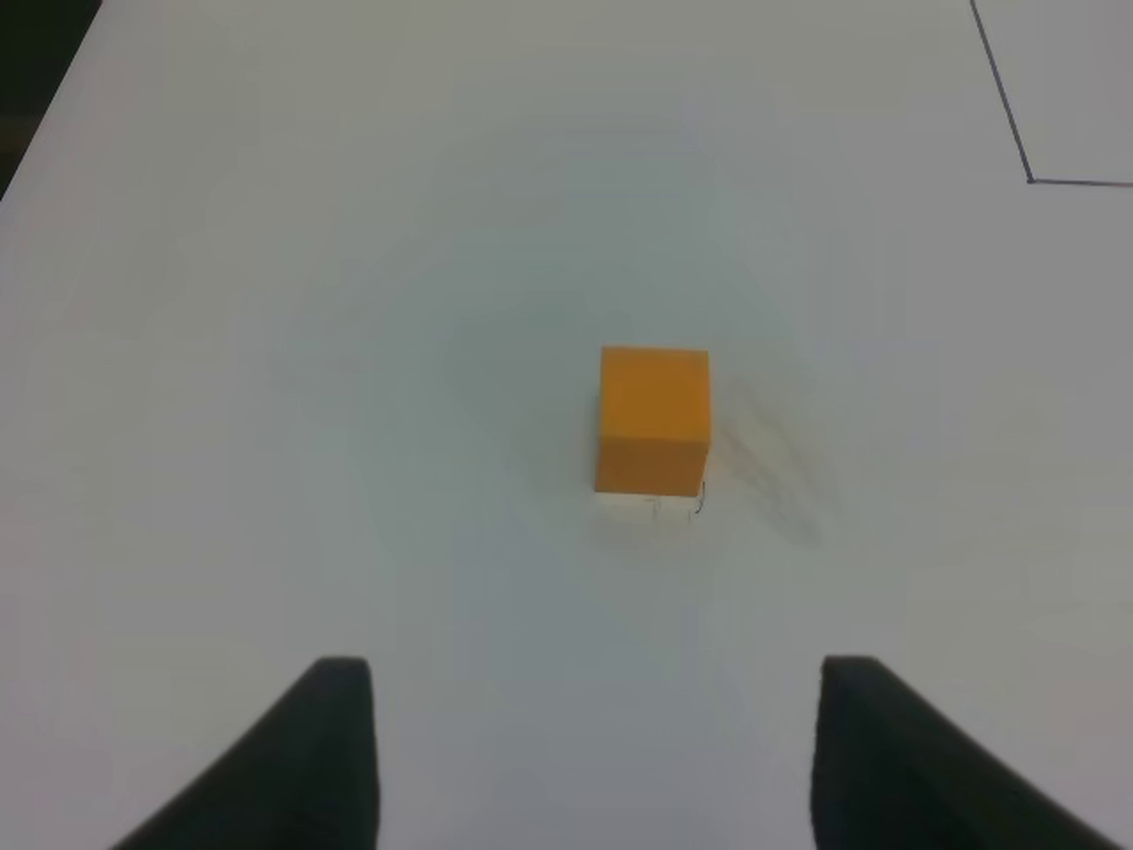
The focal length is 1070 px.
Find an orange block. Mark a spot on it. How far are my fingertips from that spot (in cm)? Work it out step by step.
Where the fingertips would meet: pixel (605, 693), depth ≈ 12.4 cm
Orange block: pixel (655, 424), depth ≈ 36.2 cm
Ahead = object depth - fingertip depth = 36.2 - 12.4 = 23.8 cm
Right of the fingertips ≈ 2.4 cm
Down from the fingertips ≈ -3.3 cm
Total distance = sqrt(ahead^2 + right^2 + down^2) = sqrt(23.8^2 + 2.4^2 + (-3.3)^2) = 24.1 cm
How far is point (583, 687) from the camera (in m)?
0.36
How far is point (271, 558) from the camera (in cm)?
37.8
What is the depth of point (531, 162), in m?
0.48
